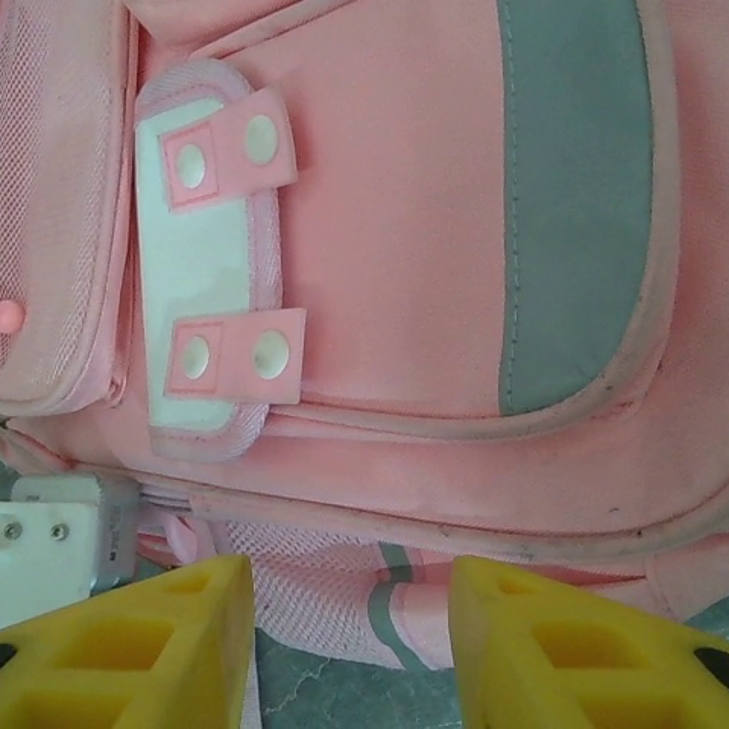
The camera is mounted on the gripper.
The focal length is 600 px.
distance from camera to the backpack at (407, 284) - 16 centimetres
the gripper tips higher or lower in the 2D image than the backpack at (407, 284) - lower
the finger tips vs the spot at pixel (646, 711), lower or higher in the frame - higher
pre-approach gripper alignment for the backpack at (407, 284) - 1 centimetre to the right and 2 centimetres up
